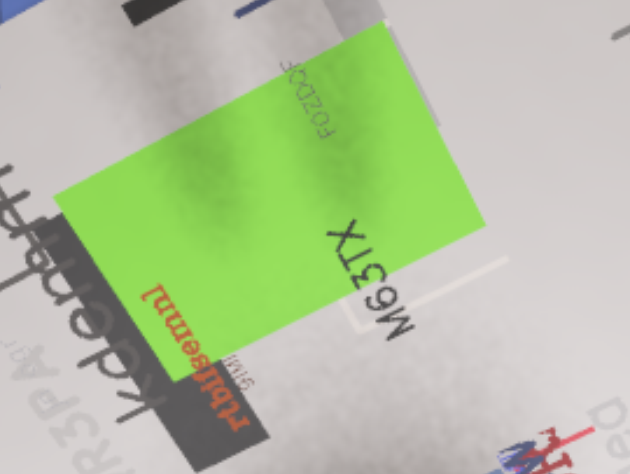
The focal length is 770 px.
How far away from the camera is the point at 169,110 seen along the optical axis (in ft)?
0.56

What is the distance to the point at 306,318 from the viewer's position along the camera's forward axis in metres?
0.19

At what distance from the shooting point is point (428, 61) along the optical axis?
0.545ft

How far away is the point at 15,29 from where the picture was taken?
16.7 centimetres

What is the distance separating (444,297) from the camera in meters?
0.18

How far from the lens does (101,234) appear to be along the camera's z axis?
0.596ft
